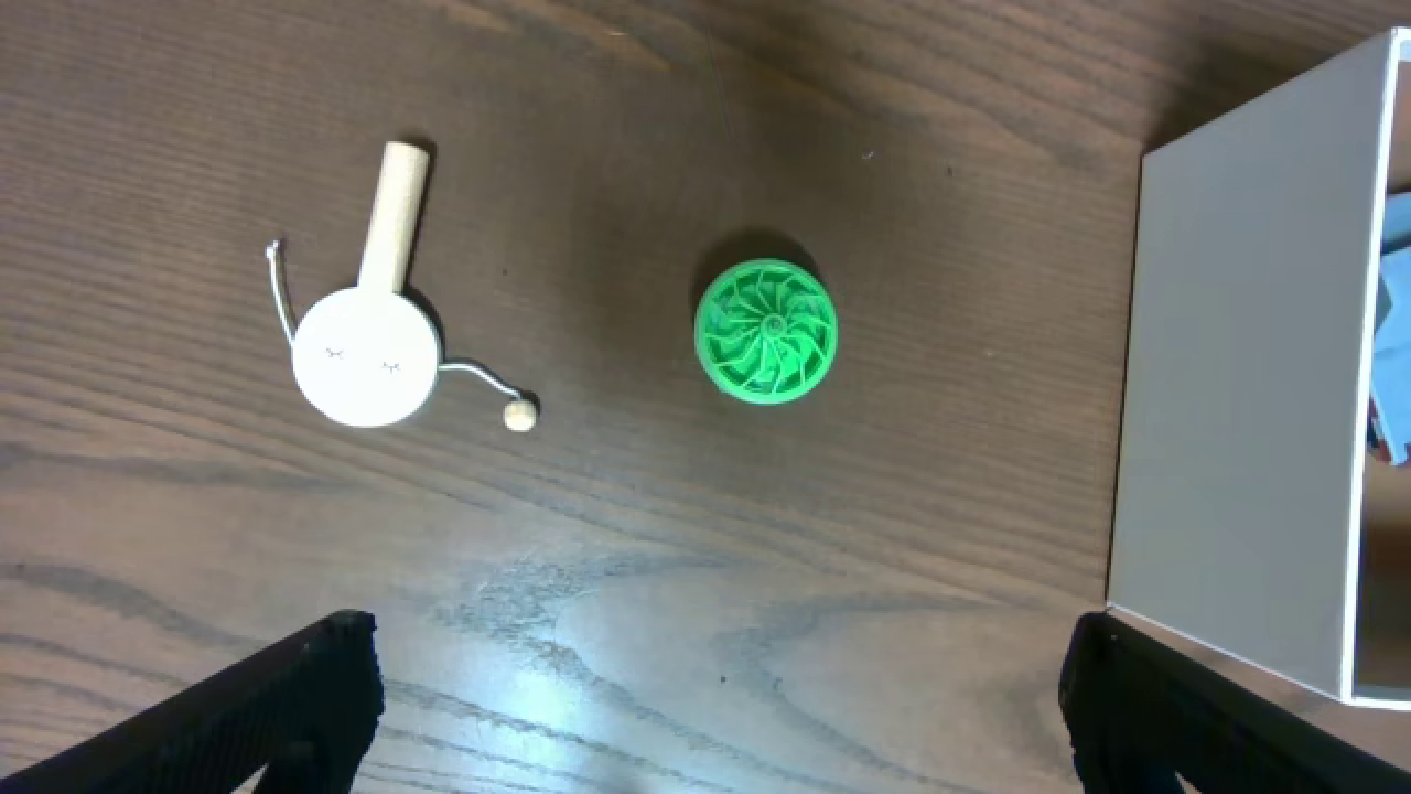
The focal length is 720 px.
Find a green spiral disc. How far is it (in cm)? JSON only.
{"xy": [766, 318], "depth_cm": 25.2}
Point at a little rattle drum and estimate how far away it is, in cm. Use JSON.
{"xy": [364, 342], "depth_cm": 25.6}
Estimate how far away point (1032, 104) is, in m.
0.29
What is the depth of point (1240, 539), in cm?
22.4
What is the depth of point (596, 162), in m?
0.28
